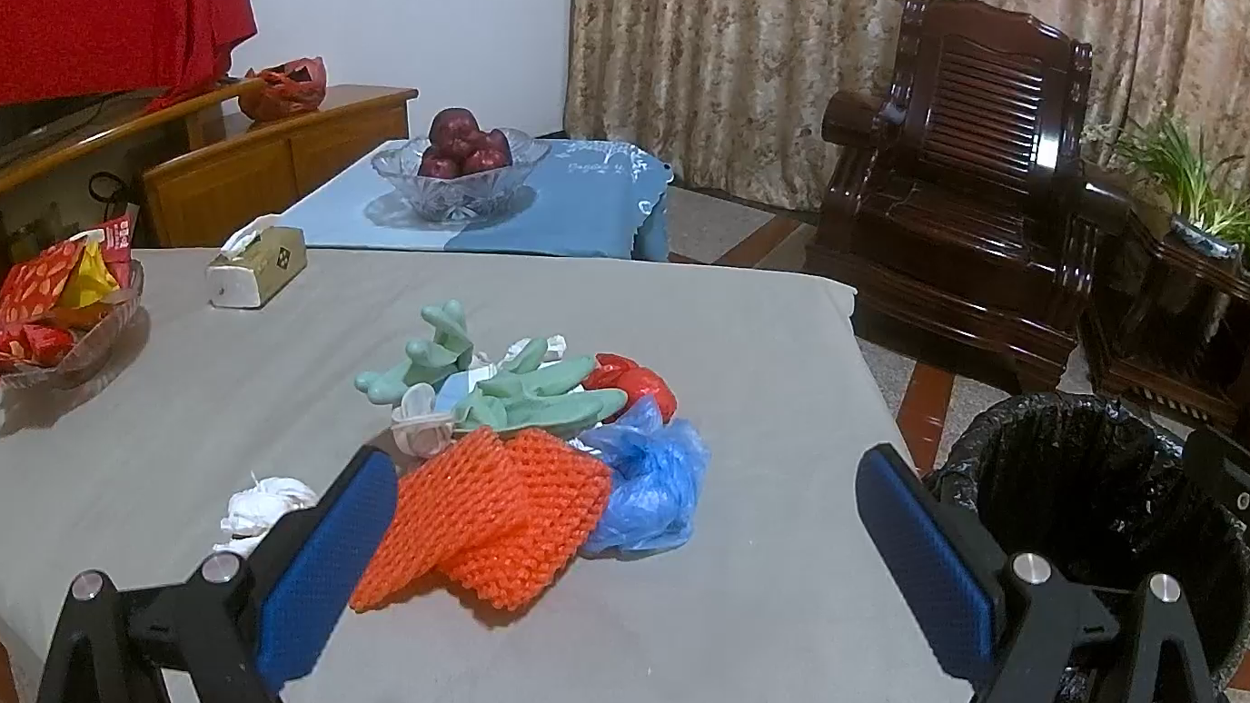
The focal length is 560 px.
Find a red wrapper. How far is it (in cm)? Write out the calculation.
Pixel: (634, 381)
Edges: (584, 387), (669, 388)
Size in the image = √((669 - 584)² + (388 - 387)²) = 85 px
Actual size ≈ 6.5 cm
Depth = focal length × actual size / size in the image = 560 × 6.5 / 85 = 42.8 cm
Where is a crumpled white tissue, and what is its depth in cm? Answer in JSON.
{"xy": [262, 503], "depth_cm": 28.8}
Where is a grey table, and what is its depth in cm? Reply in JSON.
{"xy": [670, 658], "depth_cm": 26.1}
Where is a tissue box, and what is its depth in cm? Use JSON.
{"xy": [257, 272], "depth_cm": 53.7}
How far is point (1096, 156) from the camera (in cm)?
139.1
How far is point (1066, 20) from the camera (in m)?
1.330
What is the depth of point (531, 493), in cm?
29.6
